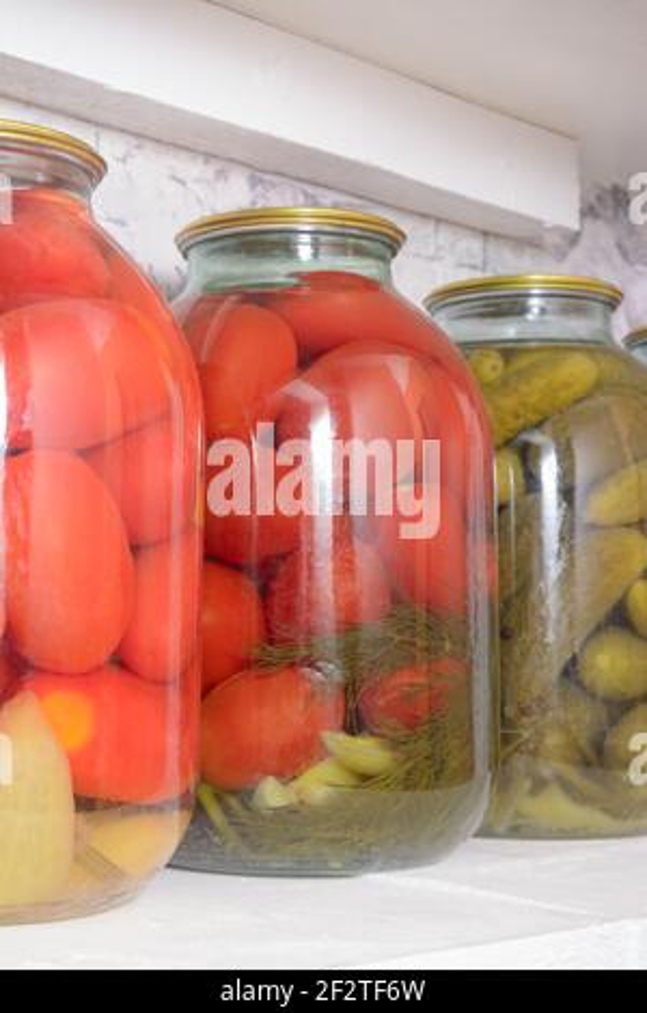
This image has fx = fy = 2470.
Could you tell me how far apart the point at (376, 736) and the pickled cucumber at (538, 391) really are?
Answer:
Around 189 mm
What's the camera depth reading for the glass jar at (337, 552)?
Answer:
Around 878 mm
Say the depth of the pickled cucumber at (538, 391).
Answer:
Around 994 mm
Tell me the distance from the camera to the pickled red tomato at (348, 313).
Answer:
Around 915 mm
Please report the distance between the lens and the gold metal lid at (290, 225).
Answer:
Around 931 mm
If you stretched a string from the gold metal lid at (290, 225) straight to the glass jar at (337, 552), how long would it be?
Answer:
Around 134 mm
Is the distance from the camera to the point at (376, 736) greater than the distance to the point at (264, 87)?
Answer:
No
From where this photo was taken, how far away is the point at (54, 770)?
Answer:
Around 780 mm
